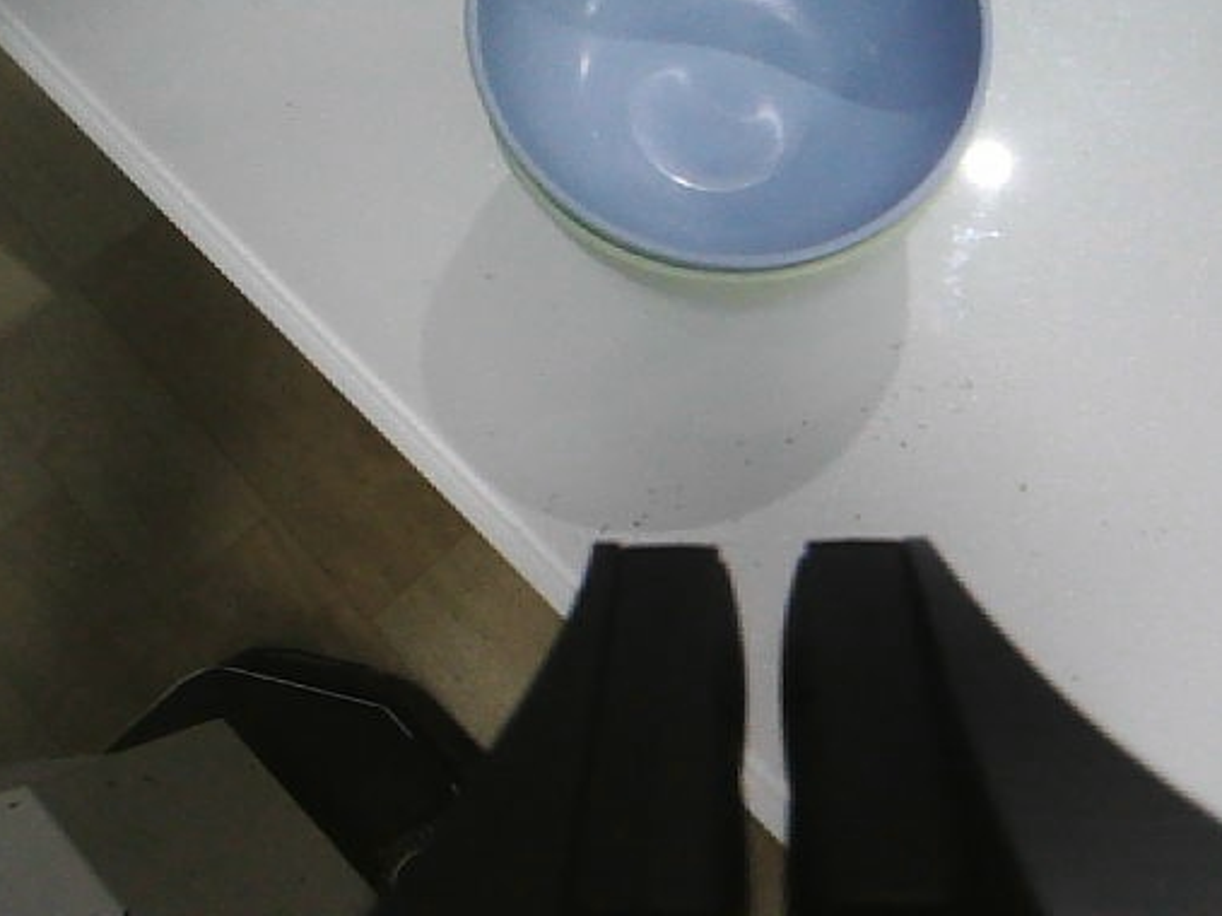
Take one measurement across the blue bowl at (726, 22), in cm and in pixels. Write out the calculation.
Physical span: about 13.6 cm
Edges: (468, 32), (984, 32)
Span in the image = 984 - 468 = 516 px
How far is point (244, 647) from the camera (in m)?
1.10
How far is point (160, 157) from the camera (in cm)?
37.9
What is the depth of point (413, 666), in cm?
109.6
